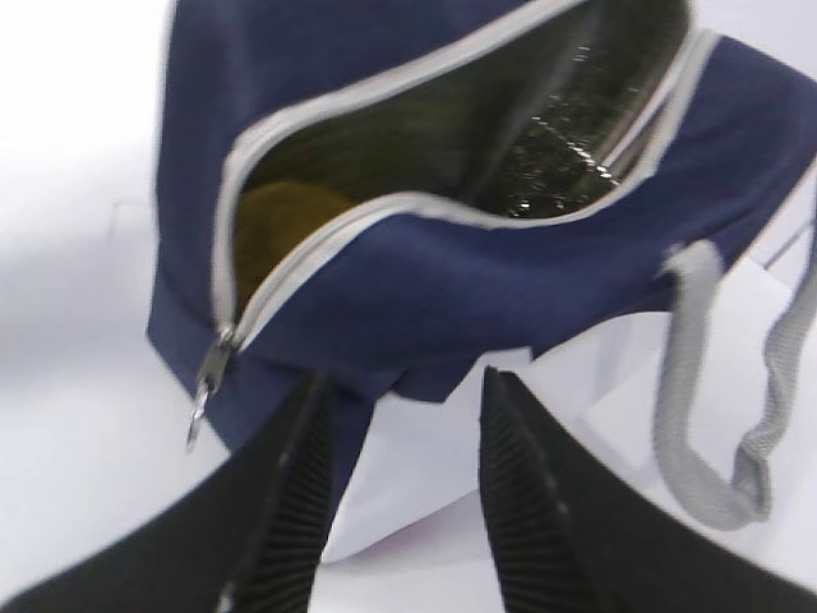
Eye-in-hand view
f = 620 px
The horizontal and vertical correction to target the bag located at (x=508, y=233) is 3.1 centimeters right and 1.2 centimeters up.
Projected onto the approach axis, the distance from the fingertips to the bag located at (x=508, y=233) comes to 7.0 centimeters.
